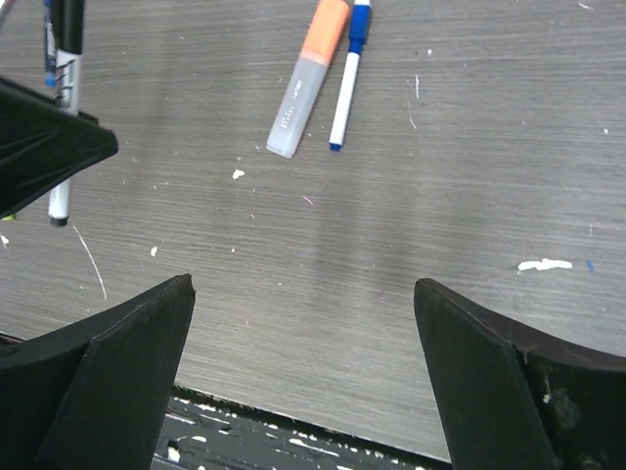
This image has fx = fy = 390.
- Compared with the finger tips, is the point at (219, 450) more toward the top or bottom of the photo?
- The point at (219, 450) is closer to the bottom edge than the finger tips.
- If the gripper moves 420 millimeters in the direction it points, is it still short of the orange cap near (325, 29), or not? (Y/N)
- N.
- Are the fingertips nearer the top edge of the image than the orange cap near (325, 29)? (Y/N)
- N.
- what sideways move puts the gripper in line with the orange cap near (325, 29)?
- Around 15 millimeters to the right.
